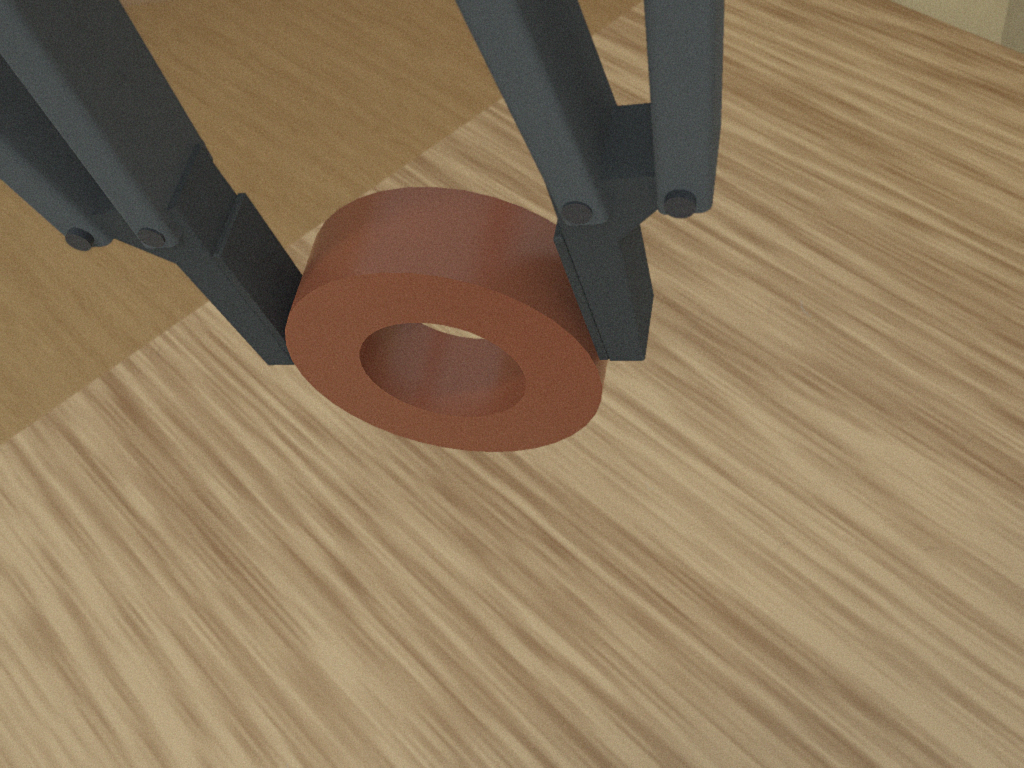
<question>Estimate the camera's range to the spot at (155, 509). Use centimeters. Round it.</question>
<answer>That's 49 cm.</answer>
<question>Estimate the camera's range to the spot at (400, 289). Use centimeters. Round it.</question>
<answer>That's 19 cm.</answer>
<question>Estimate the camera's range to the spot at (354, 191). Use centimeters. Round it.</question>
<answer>That's 202 cm.</answer>
